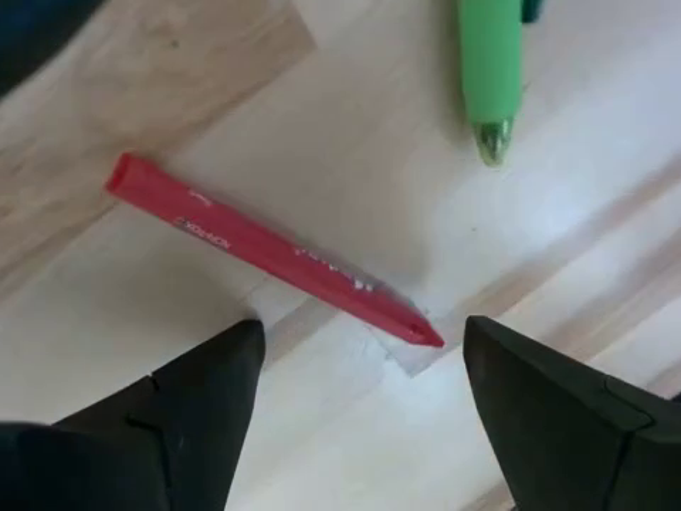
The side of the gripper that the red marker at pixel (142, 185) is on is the left.
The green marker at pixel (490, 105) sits 5.8 cm from the gripper's fingertips.
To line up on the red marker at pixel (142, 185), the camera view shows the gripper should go up.
